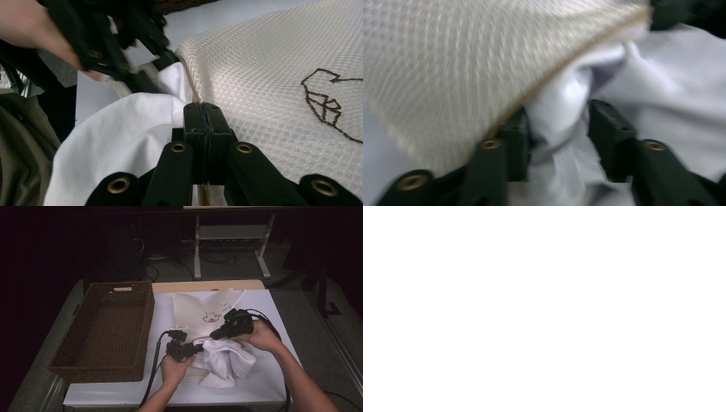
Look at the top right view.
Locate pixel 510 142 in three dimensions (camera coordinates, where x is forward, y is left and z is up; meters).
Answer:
(0.072, 0.013, -0.015)

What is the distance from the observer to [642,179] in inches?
2.43

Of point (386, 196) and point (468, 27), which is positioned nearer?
point (386, 196)

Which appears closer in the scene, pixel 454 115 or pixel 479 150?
pixel 479 150

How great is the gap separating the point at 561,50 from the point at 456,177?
0.06 m

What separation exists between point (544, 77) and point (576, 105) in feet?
0.07

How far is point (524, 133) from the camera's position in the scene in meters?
0.07

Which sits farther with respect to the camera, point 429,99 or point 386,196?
point 429,99

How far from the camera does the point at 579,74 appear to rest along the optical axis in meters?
0.09

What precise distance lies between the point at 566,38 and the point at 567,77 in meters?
0.02

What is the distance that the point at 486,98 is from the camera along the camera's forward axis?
0.300 ft

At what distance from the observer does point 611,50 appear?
82 millimetres

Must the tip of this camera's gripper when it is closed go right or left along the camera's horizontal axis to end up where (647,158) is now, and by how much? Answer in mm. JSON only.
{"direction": "right", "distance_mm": 24}

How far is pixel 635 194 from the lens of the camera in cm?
6.7

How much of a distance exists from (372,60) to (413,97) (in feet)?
0.08

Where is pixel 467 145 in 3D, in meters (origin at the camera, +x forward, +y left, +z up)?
(0.085, 0.036, -0.019)

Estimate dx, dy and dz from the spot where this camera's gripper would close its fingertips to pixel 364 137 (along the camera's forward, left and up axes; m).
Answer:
(0.004, 0.124, -0.014)

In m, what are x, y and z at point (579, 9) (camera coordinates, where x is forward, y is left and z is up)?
(0.076, -0.014, 0.038)

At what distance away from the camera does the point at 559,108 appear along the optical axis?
3.23 inches

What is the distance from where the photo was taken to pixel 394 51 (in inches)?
3.49

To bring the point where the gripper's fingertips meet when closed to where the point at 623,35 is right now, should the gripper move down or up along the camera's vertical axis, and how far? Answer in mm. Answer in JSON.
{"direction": "up", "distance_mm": 41}

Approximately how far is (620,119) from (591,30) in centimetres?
3.8

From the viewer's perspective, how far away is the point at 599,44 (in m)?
0.08

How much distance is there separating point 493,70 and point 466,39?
0.062 ft

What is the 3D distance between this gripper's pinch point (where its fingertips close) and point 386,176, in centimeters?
11.4
